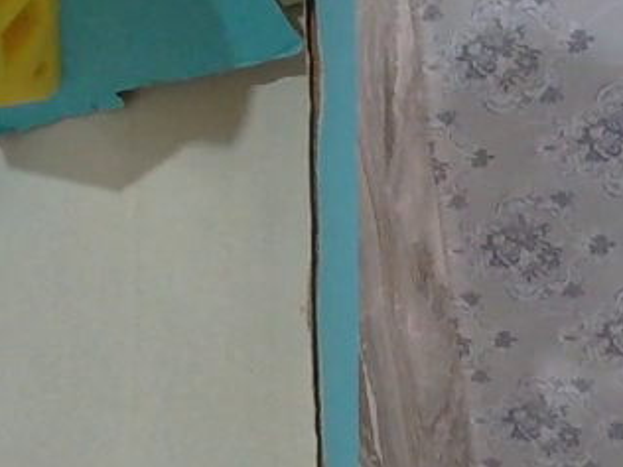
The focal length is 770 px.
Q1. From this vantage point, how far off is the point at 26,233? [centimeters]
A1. Relative to the camera, the point at 26,233 sits at a depth of 14.8 centimeters.

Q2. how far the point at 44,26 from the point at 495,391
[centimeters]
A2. The estimated distance from the point at 495,391 to the point at 44,26 is 44.0 centimeters.

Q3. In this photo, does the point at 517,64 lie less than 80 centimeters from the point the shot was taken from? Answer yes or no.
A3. yes

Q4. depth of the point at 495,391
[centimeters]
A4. The photo places the point at 495,391 at a depth of 49.9 centimeters.

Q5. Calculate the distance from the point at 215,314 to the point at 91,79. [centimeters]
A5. The distance of the point at 215,314 from the point at 91,79 is about 4.4 centimeters.

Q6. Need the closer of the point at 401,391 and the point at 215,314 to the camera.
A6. The nearer to the camera, of the point at 401,391 and the point at 215,314, is the point at 215,314.

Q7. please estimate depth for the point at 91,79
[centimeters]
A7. The point at 91,79 has a depth from the camera of 12.9 centimeters.

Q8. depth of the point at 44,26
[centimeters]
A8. In this image, the depth of the point at 44,26 is roughly 11.1 centimeters.

